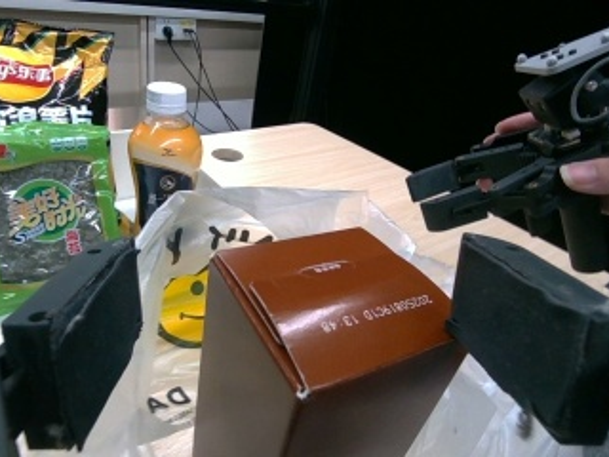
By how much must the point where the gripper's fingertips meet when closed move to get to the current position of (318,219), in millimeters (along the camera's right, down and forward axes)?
(11, -13, 161)

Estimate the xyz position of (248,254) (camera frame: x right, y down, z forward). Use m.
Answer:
(-0.016, 0.007, 0.112)

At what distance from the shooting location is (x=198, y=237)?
214 mm

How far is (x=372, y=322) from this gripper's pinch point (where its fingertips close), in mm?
28

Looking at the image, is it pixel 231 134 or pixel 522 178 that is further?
pixel 231 134

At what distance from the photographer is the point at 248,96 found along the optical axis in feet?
6.37

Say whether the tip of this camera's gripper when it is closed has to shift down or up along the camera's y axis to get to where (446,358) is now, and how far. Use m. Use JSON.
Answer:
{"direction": "down", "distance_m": 0.022}

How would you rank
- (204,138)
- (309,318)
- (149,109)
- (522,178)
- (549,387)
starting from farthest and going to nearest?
1. (204,138)
2. (149,109)
3. (522,178)
4. (309,318)
5. (549,387)

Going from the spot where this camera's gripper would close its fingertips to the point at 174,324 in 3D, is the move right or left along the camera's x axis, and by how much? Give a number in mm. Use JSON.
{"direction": "left", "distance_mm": 95}

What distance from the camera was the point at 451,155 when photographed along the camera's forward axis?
51.44 inches

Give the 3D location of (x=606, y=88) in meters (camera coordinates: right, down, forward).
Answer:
(0.176, -0.083, 0.261)

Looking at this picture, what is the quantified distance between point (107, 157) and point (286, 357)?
0.31 meters

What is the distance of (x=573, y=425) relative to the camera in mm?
67

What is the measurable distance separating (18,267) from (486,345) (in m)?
0.33

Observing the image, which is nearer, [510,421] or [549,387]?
[549,387]

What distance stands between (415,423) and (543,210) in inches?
7.75

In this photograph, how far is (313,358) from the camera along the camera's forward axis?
0.09 metres

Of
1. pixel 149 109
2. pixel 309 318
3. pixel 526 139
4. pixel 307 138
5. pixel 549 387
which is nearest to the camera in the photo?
pixel 549 387

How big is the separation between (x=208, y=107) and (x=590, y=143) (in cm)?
171.2

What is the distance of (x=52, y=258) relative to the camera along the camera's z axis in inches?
12.07

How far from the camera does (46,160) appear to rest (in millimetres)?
304

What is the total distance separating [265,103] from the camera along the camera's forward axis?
157.5cm

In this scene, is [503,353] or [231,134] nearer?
[503,353]

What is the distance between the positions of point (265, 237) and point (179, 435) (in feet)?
0.46

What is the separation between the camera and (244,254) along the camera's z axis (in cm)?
11.2

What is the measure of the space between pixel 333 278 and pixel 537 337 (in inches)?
1.92

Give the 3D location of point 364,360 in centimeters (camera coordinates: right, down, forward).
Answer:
(1.2, 2.8, 8.9)
